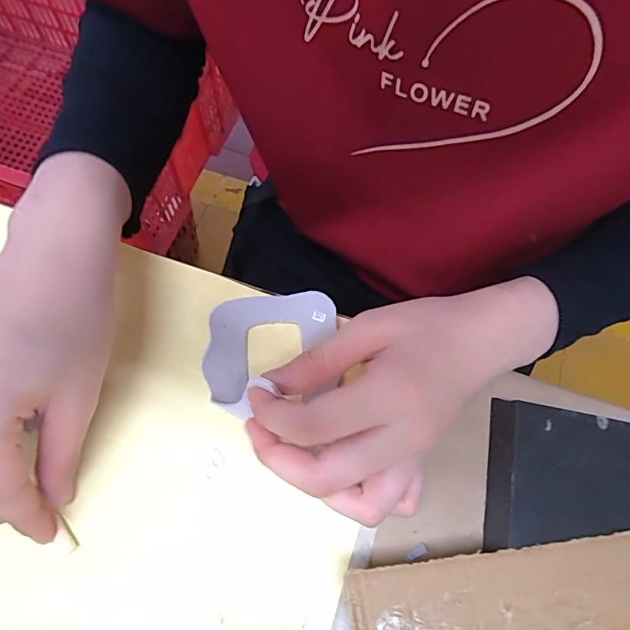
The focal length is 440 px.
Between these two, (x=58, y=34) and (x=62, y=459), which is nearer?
(x=62, y=459)

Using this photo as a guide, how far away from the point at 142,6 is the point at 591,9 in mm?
249

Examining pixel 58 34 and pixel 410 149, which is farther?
pixel 58 34

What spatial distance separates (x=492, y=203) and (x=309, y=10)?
0.134 meters

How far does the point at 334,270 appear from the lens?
0.409m

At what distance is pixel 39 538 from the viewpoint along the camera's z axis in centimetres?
19.8

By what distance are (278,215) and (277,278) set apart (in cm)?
5.7

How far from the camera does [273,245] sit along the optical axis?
16.44 inches

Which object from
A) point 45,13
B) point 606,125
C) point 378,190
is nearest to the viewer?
point 606,125

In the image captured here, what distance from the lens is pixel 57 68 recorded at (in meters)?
0.916

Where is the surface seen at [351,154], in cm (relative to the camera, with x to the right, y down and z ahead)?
(2.3, -9.5, 28.4)

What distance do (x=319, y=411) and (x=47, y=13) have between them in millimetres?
1007

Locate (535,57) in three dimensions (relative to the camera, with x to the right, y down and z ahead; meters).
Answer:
(0.094, -0.107, 0.201)

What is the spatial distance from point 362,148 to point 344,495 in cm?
20.1

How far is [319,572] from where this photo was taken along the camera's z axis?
0.207 m

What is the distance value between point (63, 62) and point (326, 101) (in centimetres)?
88.5

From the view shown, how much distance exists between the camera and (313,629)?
0.638 feet

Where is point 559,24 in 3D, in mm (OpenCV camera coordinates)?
(97, -113, 189)

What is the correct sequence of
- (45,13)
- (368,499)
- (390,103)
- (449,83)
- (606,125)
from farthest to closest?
(45,13)
(390,103)
(449,83)
(606,125)
(368,499)

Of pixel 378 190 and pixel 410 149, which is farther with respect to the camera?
pixel 378 190

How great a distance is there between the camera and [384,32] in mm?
220

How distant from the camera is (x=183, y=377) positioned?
0.251 metres

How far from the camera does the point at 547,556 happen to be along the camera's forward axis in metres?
0.190
